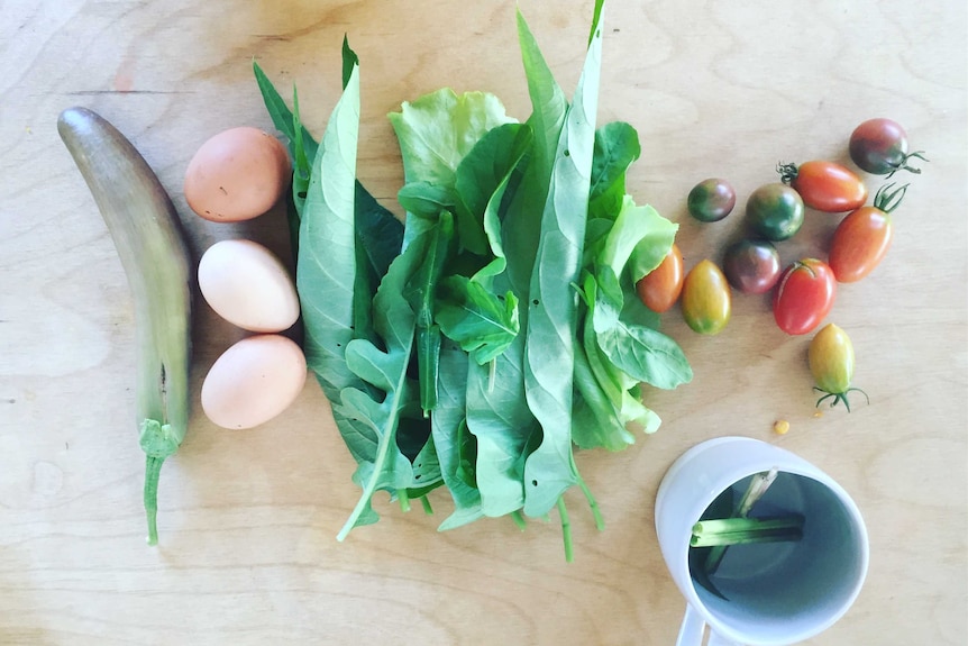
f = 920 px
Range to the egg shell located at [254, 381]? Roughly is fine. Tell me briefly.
That's 41 cm.
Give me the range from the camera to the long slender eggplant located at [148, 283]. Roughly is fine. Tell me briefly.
It's roughly 43 cm from the lens.
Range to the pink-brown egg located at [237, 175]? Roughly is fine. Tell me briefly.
Around 41 cm.
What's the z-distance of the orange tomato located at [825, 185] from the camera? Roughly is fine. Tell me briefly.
Maybe 44 cm.
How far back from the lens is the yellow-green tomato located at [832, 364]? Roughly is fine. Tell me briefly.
That's 45 cm.
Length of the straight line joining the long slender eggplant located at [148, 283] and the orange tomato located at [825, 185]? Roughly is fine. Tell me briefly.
Close to 33 cm.
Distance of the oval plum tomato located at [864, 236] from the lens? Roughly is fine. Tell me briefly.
44 cm from the camera.
